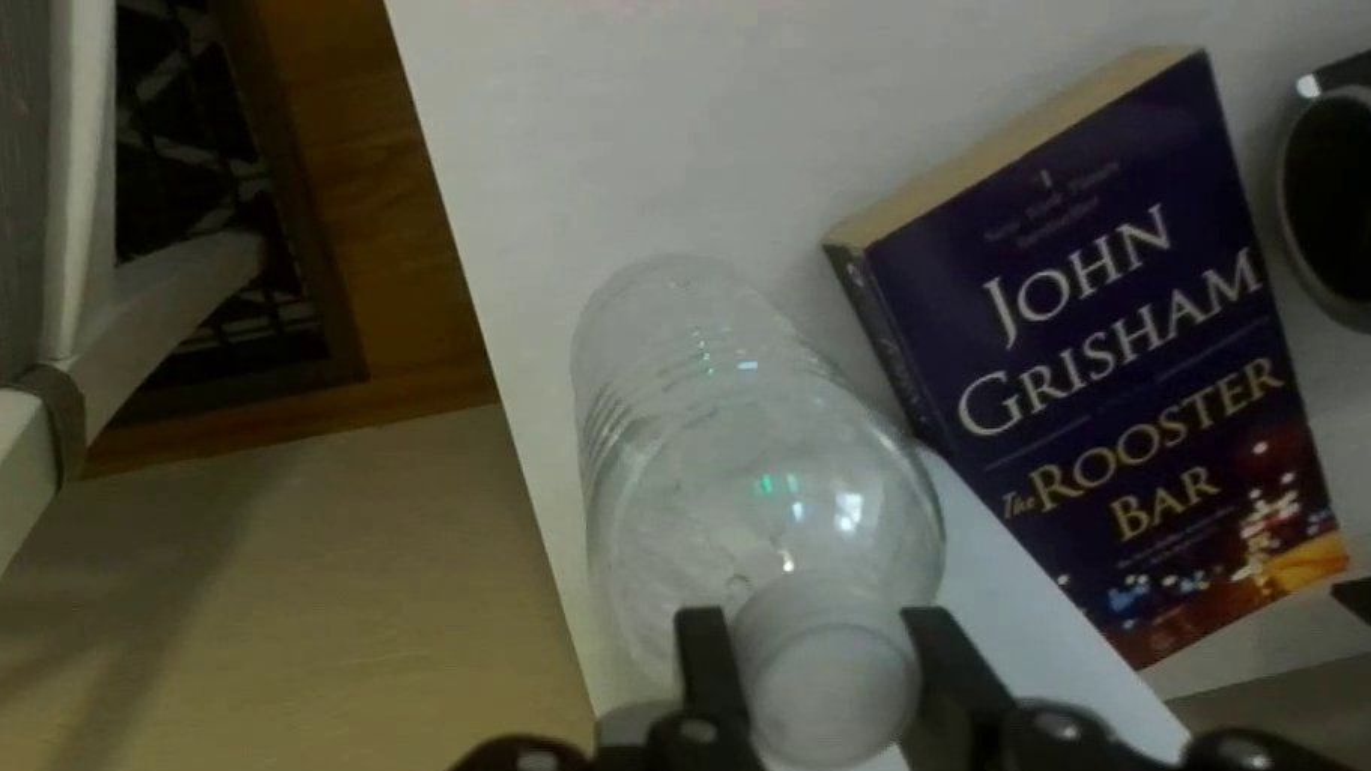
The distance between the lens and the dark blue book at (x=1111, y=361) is 33.4 cm.
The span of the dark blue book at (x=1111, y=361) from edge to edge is 10.5 cm.
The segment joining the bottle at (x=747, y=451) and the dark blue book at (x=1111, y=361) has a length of 19.6 cm.
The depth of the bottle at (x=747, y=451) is 18.9 cm.
